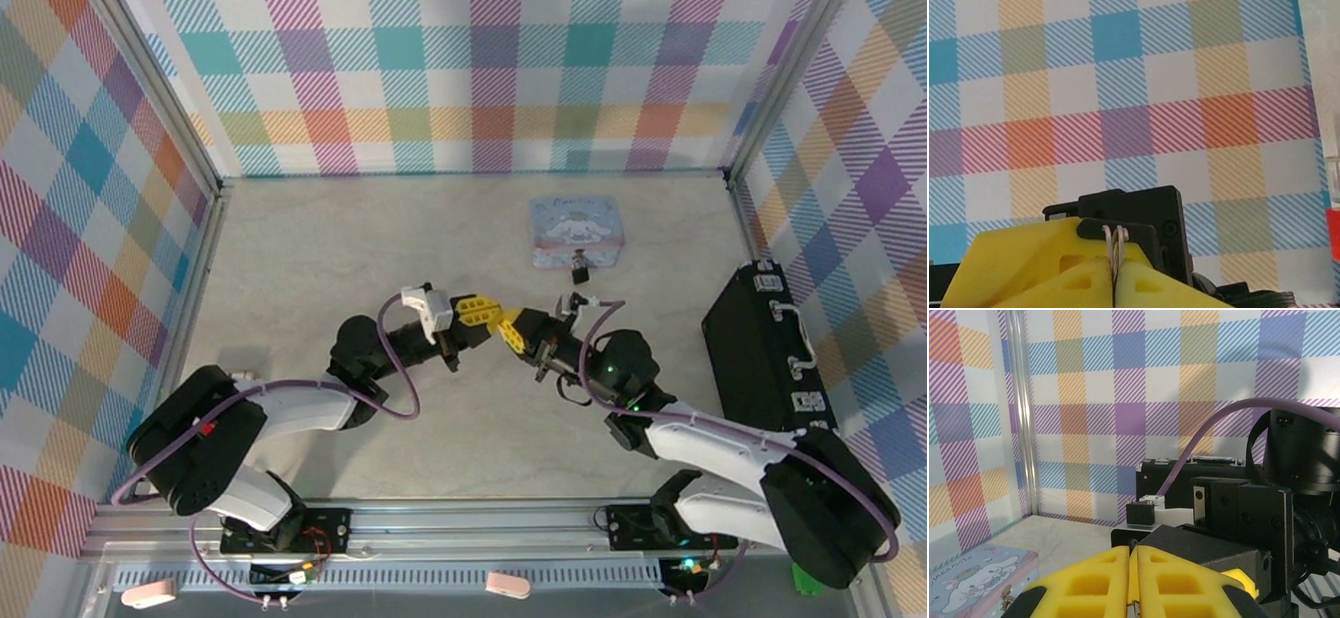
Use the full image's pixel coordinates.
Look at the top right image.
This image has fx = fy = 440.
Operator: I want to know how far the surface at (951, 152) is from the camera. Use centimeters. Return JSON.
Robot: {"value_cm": 77.9}
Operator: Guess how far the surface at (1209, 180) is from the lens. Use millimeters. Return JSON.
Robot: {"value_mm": 736}
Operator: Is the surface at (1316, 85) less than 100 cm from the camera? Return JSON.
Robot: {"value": true}
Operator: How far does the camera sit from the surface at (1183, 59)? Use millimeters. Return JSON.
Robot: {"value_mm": 748}
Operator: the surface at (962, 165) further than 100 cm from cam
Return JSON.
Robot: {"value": false}
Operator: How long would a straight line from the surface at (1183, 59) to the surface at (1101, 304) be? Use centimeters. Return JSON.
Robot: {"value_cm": 70.6}
